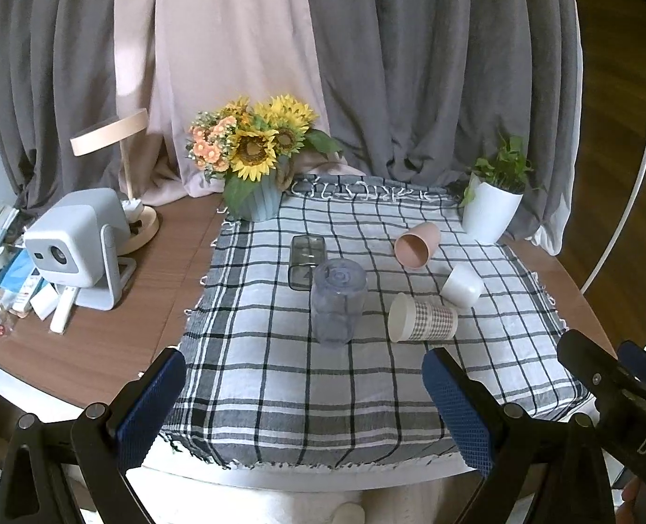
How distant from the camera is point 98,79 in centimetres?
45.4

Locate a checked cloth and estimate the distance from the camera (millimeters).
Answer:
(307,372), 369 millimeters

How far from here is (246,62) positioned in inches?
20.53

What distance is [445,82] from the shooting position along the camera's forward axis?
0.515 meters

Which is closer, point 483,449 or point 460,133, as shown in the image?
point 483,449

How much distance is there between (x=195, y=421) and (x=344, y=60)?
0.721 meters

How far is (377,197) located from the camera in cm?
74.2

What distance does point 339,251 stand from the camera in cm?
57.2

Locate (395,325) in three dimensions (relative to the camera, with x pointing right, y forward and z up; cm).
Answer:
(10.7, 41.0, -9.3)

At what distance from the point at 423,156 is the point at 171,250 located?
0.637 m

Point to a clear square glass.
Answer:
(306, 261)

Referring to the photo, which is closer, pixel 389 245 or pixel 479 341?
pixel 479 341

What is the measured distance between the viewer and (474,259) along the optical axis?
1.924 ft

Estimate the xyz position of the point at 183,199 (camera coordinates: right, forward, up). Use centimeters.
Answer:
(-38.1, 71.9, 17.5)

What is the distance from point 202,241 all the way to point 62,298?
33.0 centimetres

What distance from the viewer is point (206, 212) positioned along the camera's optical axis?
2.193ft

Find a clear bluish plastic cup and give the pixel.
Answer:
(337, 306)

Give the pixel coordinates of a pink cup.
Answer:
[417,245]

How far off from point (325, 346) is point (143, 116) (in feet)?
1.755

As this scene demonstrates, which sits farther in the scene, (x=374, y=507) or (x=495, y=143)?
(x=374, y=507)

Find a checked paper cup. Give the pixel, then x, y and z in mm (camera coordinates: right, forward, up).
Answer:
[423,318], at (139, 379, -78)

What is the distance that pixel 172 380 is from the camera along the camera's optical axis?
0.287ft

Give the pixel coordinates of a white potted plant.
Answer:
[493,198]
